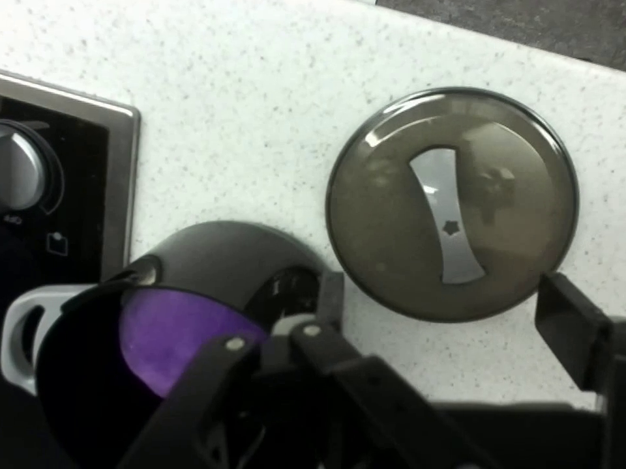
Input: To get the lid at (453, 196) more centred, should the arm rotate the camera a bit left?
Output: No
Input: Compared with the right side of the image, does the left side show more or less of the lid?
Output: Less
